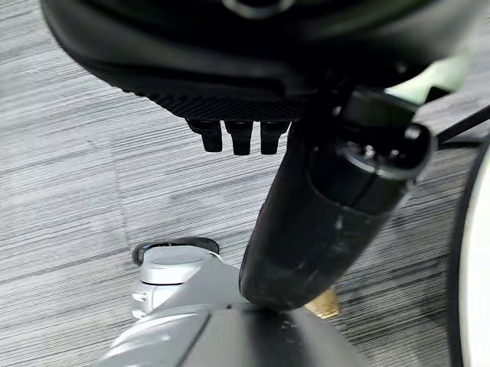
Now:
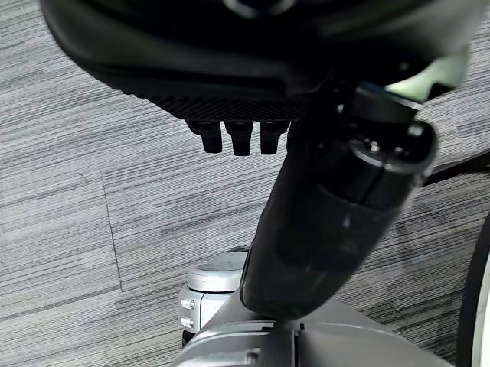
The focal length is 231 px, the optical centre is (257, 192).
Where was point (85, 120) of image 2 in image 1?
[94, 89]
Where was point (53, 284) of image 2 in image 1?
[61, 246]
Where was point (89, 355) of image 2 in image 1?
[97, 313]
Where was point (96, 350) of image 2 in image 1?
[103, 309]
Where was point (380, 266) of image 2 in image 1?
hidden
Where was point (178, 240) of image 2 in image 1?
[186, 206]
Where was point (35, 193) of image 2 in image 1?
[43, 158]
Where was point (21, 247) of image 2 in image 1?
[28, 210]
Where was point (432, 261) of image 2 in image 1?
[423, 228]
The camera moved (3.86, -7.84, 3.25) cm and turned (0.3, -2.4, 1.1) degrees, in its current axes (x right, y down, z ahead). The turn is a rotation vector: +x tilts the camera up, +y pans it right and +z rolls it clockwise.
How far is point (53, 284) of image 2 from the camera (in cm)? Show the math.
Match in image 1: (61, 246)
Lens distortion: small
Corrected for the turn = (61, 246) rotated by (-0.3, 2.4, -1.1) degrees = (78, 249)
Shift in y = 249 - 284 = -35 px
Pixels from centre = 249 - 192 = 57 px
Depth = (focal length * move down - pixels from centre * move ahead) / shift = (231 * (-7.84) - 57 * 3.25) / (-35) = (-1811.04 - 185.25) / (-35) = -1996.29 / (-35) = 57.0 cm
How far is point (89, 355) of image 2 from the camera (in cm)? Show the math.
Match in image 1: (97, 313)
Lens distortion: small
Corrected for the turn = (97, 313) rotated by (-0.3, 2.4, -1.1) degrees = (113, 314)
Shift in y = 314 - 355 = -41 px
Pixels from centre = 314 - 192 = 122 px
Depth = (focal length * move down - pixels from centre * move ahead) / shift = (231 * (-7.84) - 122 * 3.25) / (-41) = (-1811.04 - 396.5) / (-41) = -2207.54 / (-41) = 53.8 cm
